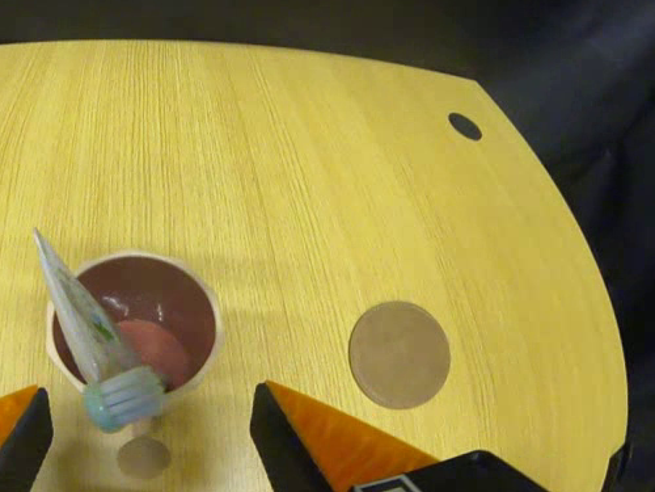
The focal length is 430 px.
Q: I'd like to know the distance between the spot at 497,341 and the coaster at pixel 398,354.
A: I'd say 4.2 inches.
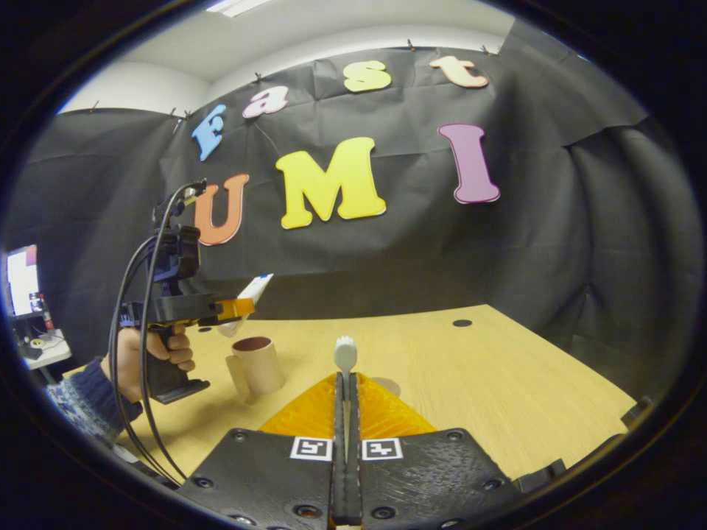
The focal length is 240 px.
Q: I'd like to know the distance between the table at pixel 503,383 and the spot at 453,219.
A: I'd say 20.0 inches.
